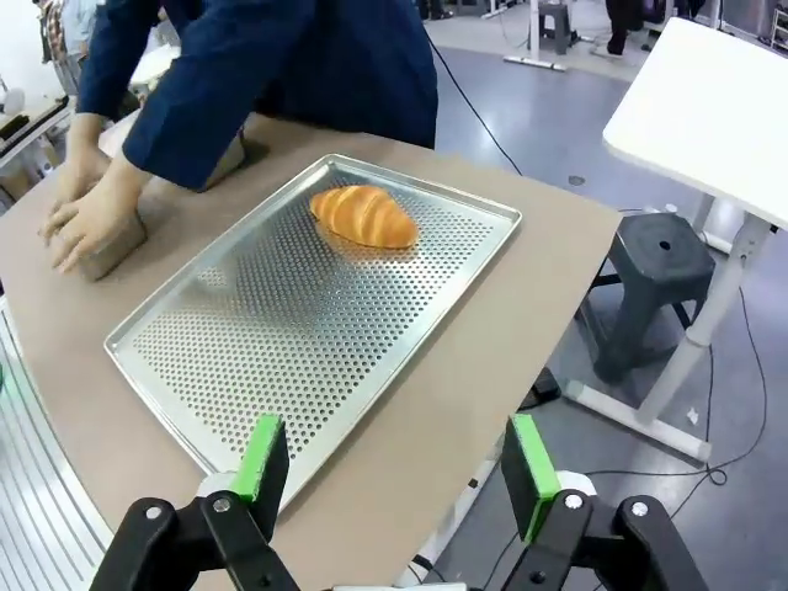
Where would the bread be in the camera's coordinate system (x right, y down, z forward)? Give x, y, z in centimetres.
-3.4, -9.4, 46.7
